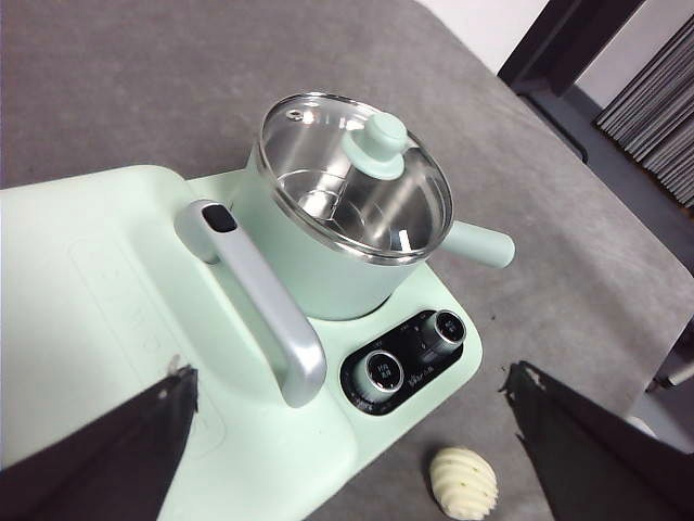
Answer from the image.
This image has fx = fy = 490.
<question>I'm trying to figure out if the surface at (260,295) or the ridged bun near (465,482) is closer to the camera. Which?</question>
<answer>The surface at (260,295)</answer>
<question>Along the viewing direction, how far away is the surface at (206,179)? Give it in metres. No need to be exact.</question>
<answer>0.41 metres</answer>
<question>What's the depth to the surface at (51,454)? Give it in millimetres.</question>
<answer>83 millimetres</answer>
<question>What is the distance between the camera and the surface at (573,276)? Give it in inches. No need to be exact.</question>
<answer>26 inches</answer>
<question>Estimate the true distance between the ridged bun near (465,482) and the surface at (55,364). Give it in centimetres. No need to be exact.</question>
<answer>30 centimetres</answer>
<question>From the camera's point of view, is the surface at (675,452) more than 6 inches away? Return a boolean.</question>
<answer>False</answer>
